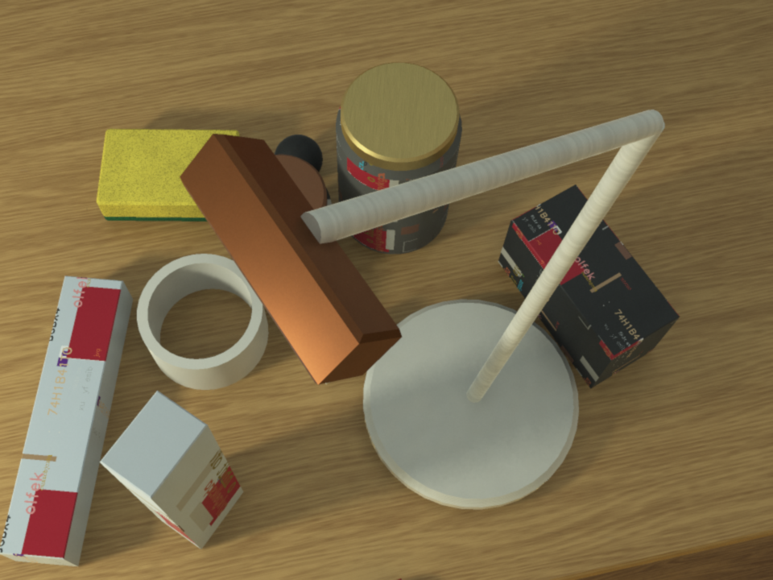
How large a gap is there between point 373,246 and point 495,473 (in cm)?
20.3

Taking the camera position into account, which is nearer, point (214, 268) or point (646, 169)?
point (214, 268)

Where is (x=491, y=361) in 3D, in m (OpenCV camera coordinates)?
(0.072, 0.049, 0.650)

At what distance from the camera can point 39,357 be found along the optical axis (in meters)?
0.73

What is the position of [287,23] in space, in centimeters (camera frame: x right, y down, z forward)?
(-9.0, -24.0, 86.2)

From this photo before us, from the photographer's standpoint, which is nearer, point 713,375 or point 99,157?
point 713,375

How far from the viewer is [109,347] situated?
697 millimetres

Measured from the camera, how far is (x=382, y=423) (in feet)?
2.29

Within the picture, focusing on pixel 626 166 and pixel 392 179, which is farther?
pixel 392 179

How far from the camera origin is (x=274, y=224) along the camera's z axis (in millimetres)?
309

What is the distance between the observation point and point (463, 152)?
2.667 ft

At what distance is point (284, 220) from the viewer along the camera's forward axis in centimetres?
31.0

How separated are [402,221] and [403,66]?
115 mm

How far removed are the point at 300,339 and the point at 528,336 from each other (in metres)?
0.45

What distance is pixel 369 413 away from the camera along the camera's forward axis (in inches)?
27.62

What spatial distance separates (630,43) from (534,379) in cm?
34.4

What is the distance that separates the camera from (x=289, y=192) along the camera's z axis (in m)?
0.33
